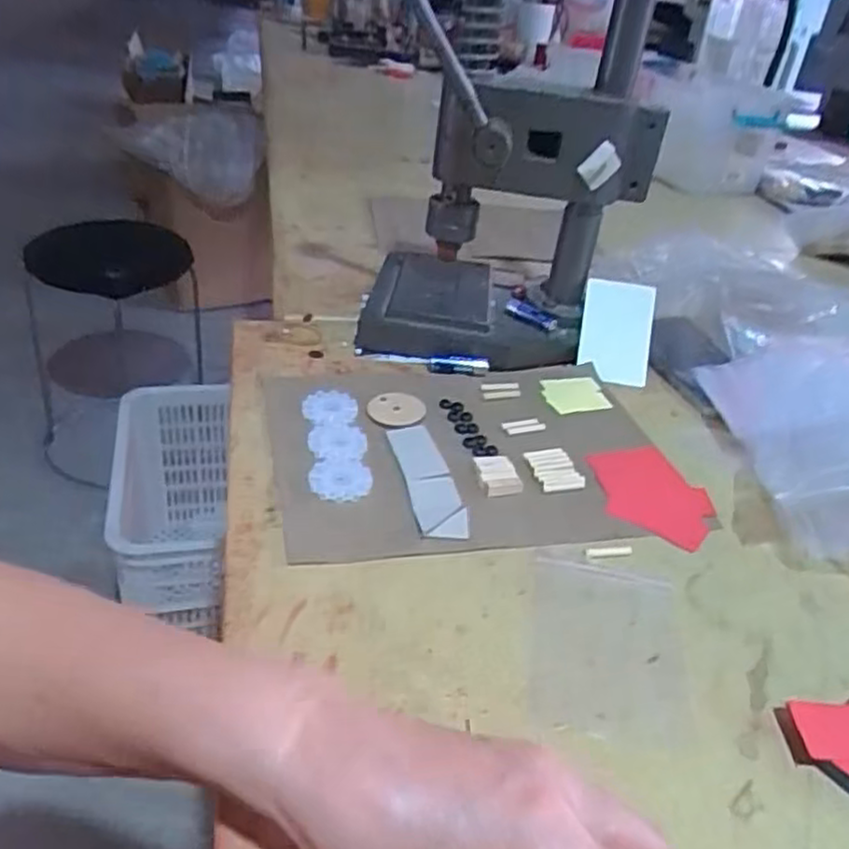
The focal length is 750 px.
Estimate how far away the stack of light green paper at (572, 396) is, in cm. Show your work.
Edge pixels: (540, 382), (612, 406)
True span ≈ 6.2 cm
Span in the image = √((612 − 540)² + (406 − 382)²) = 76 px
Distance from the camera = focal length × true span ÷ span in the image = 750 × 6.2 ÷ 76 = 61.2 cm
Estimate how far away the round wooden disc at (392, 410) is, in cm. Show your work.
Edge pixels: (366, 409), (426, 409)
True span ≈ 4.5 cm
Span in the image = 426 − 366 = 60 px
Distance from the camera = focal length × true span ÷ span in the image = 750 × 4.5 ÷ 60 = 56.2 cm
